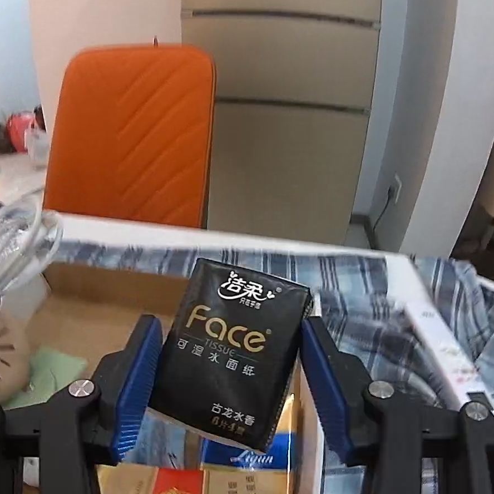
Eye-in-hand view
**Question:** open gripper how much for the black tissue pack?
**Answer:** 45mm.

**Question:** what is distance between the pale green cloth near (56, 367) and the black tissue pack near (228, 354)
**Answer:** 152mm.

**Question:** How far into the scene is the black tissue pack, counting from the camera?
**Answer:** 112mm.

